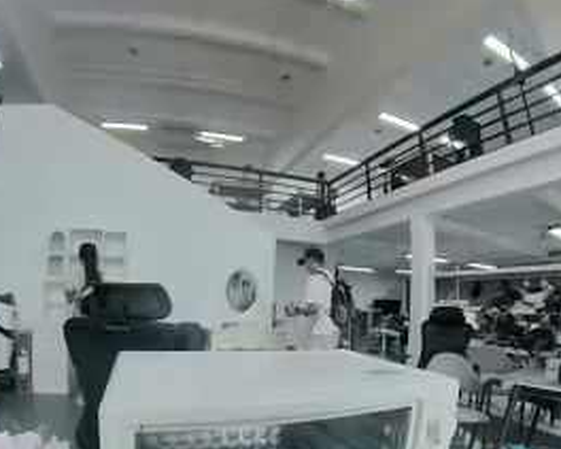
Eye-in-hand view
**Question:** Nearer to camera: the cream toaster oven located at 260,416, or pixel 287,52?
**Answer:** The cream toaster oven located at 260,416

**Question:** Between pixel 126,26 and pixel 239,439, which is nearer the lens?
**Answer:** Pixel 239,439

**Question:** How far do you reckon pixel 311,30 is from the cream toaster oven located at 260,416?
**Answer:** 703 centimeters

